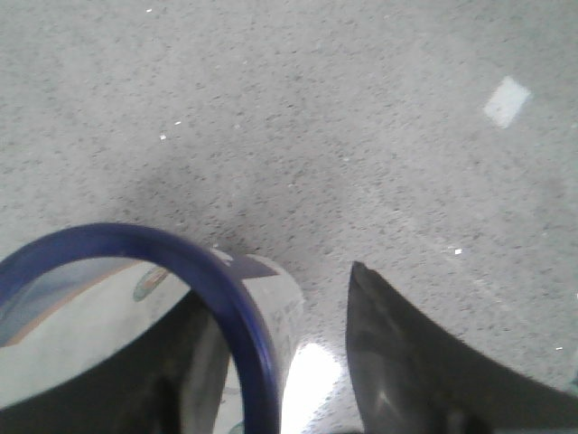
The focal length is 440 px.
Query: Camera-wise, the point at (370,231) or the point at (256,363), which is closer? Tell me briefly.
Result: That's the point at (256,363).
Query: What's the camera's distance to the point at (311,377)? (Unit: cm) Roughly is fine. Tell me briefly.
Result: 31 centimetres or so.
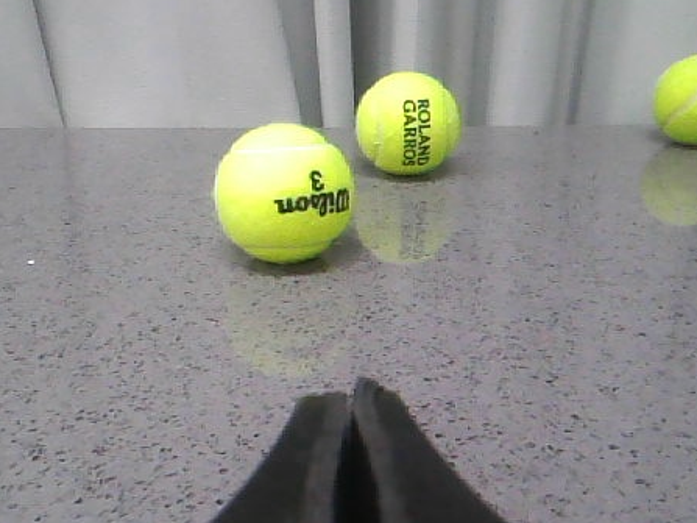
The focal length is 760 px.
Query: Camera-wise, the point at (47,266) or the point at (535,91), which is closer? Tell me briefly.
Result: That's the point at (47,266).
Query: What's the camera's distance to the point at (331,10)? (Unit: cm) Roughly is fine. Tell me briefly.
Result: 61 centimetres or so.
